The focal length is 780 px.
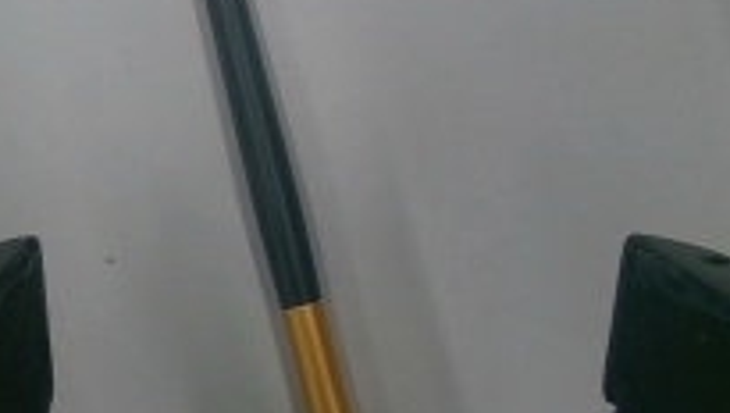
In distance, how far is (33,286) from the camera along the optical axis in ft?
0.285

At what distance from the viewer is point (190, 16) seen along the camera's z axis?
0.136 m

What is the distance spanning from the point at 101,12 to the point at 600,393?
0.113 meters

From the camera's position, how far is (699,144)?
0.147 metres

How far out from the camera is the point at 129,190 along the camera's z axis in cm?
13.5

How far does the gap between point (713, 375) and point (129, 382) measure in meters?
0.095

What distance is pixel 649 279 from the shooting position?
0.092m

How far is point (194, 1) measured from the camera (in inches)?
5.36

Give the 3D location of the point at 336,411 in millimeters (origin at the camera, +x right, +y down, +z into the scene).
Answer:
(-5, 36, 135)

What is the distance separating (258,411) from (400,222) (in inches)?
1.69

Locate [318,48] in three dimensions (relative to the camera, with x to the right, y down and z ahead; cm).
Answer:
(-0.9, -2.8, 13.9)

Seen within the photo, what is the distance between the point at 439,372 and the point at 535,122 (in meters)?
0.048

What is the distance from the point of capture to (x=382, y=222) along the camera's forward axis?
0.462 feet

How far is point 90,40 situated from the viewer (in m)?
0.134

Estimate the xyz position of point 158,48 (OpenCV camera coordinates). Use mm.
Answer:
(-37, -28, 136)

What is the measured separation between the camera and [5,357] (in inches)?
3.03

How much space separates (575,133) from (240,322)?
69mm

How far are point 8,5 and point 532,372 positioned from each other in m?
0.115
